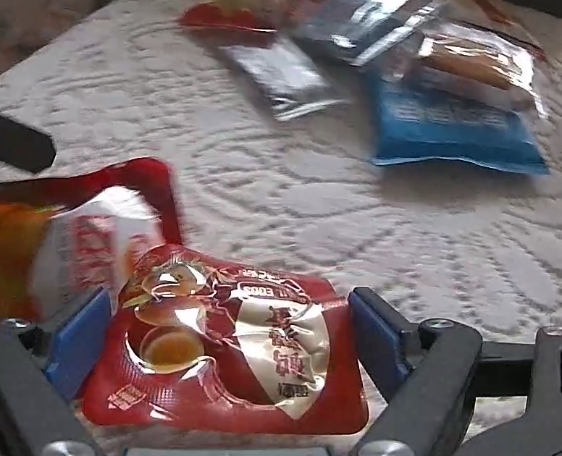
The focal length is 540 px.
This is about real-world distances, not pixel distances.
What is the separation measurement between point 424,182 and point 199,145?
4.22 inches

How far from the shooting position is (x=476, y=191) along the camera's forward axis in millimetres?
240

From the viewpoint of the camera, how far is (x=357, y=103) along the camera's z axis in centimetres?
28.1

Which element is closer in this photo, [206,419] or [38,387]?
[38,387]

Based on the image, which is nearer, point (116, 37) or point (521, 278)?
point (521, 278)

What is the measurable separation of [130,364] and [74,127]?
0.18 metres

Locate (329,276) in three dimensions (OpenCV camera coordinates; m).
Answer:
(0.018, 0.019, 0.204)

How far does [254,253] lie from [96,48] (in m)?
0.19

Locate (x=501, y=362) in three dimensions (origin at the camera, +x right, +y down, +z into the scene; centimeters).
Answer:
(3.9, 2.4, 8.7)

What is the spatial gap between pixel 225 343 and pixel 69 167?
0.15m

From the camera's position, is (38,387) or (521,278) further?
(521,278)

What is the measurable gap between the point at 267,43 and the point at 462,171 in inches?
5.58

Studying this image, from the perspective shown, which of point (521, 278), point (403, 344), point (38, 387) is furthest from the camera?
point (521, 278)

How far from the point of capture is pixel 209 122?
26.5cm

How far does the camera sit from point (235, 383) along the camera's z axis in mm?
119

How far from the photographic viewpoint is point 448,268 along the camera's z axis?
8.24 inches

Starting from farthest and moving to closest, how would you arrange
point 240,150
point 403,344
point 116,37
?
point 116,37, point 240,150, point 403,344

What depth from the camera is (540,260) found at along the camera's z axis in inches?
8.38

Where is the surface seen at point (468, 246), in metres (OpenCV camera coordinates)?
(0.079, 0.009, 0.217)

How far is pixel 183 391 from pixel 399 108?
18.4 cm

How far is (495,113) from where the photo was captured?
260 mm

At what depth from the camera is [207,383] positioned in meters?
0.12

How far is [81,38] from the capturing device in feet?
1.05
